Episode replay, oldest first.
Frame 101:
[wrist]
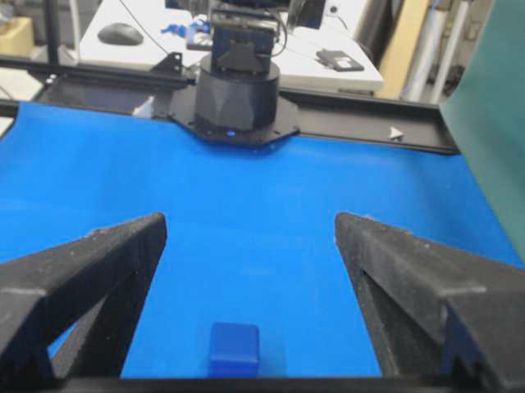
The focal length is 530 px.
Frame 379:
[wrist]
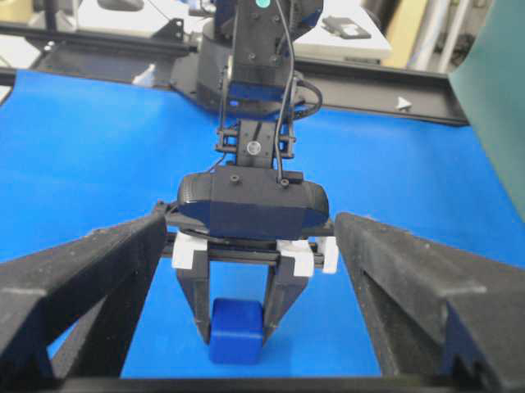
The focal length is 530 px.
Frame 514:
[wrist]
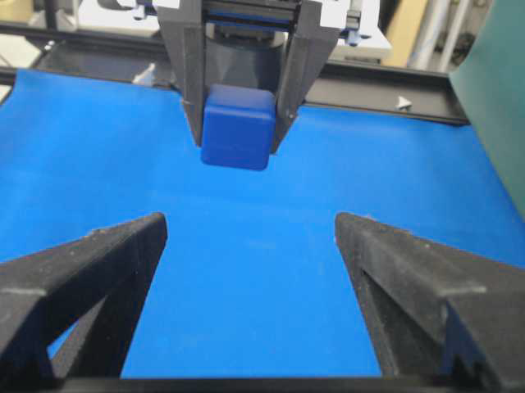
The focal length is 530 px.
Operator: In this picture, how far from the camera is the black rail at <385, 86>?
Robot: about 894 mm
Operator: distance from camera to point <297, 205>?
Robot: about 611 mm
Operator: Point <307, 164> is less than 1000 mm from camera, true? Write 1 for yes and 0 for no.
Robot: 1
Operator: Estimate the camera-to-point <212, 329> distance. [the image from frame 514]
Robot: about 461 mm
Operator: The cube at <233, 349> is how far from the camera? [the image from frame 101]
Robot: about 423 mm
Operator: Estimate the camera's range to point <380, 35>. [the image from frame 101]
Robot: about 2744 mm
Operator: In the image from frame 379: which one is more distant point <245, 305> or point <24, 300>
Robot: point <245, 305>
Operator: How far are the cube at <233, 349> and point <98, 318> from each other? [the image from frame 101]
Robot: about 311 mm
